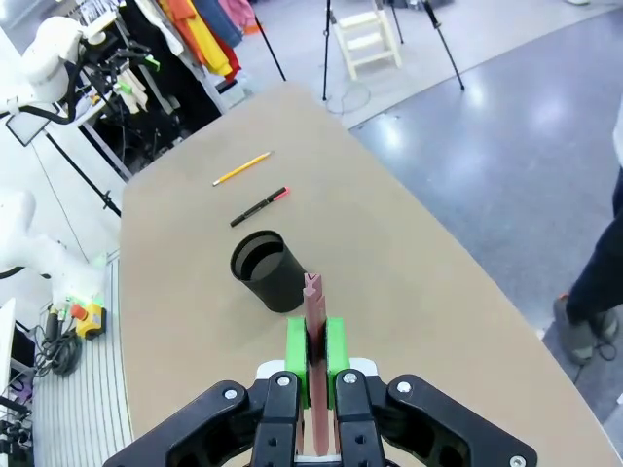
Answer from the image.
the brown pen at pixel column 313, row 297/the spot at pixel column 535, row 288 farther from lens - the spot at pixel column 535, row 288
